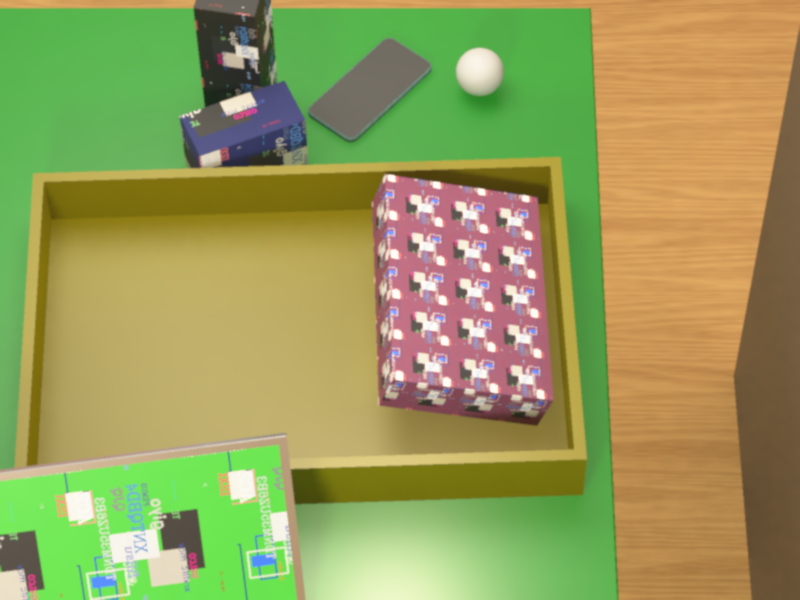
In this picture, how far from the camera is the ball at x=479, y=71? 2.95 m.
Find the depth of the box at x=234, y=47. 2.84 m.
What's the length of the vector from the ball at x=479, y=71 to the box at x=234, y=47? 0.30 m.
